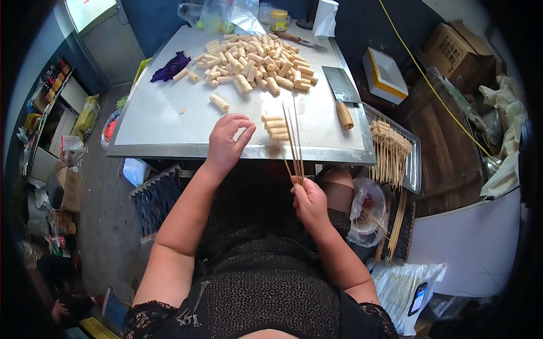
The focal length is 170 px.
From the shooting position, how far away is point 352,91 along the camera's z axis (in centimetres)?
49.8

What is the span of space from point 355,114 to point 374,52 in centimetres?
82.7

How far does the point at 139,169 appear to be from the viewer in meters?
0.618

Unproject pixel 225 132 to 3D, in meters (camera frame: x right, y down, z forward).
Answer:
(-0.082, -0.058, 0.317)

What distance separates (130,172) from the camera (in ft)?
2.043

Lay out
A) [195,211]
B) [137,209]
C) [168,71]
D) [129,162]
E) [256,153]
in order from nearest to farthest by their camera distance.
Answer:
1. [195,211]
2. [256,153]
3. [168,71]
4. [137,209]
5. [129,162]

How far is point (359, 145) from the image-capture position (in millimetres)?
444

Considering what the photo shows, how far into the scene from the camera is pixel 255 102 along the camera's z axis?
47.5cm

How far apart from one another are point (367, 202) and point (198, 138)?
0.759 metres

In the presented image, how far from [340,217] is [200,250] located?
0.391m

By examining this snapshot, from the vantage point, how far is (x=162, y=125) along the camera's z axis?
0.442m

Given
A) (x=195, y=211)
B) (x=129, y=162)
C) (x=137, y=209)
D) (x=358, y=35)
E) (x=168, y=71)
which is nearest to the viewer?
(x=195, y=211)

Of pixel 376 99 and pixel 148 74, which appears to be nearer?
pixel 148 74

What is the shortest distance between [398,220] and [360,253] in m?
0.308

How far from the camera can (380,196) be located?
0.683 meters

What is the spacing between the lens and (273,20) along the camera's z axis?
0.562 meters

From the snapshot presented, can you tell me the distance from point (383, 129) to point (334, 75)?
0.304m

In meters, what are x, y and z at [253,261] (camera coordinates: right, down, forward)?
(-0.033, 0.211, 0.333)

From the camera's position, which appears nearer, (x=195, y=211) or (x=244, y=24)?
(x=195, y=211)

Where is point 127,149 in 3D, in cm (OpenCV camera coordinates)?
(-44.9, -4.5, 41.5)

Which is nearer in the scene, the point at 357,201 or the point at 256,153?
the point at 256,153

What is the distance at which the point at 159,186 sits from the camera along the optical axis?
615 mm

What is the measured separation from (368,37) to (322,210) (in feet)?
3.645
